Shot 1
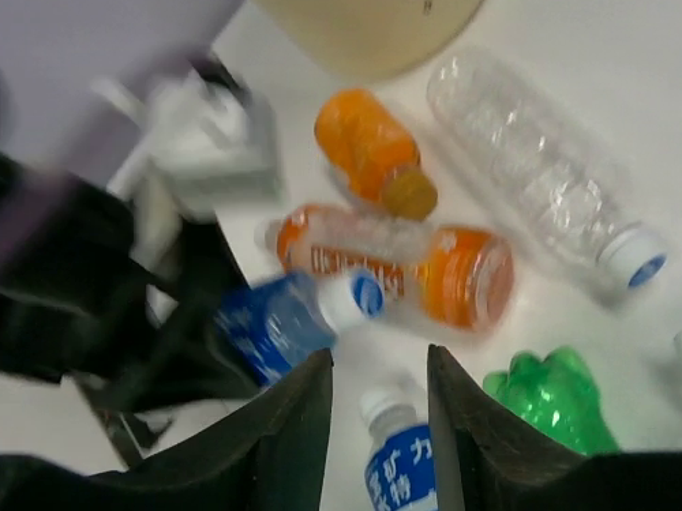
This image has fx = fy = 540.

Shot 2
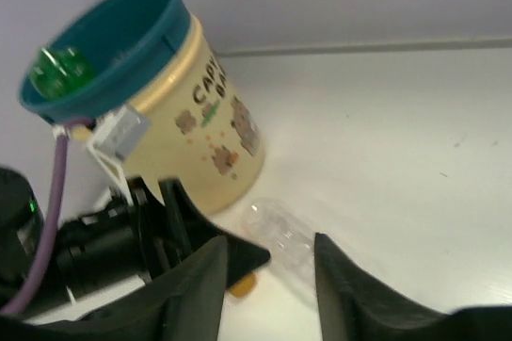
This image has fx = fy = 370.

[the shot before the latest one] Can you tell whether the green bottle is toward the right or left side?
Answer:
Right
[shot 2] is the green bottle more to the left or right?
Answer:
Left
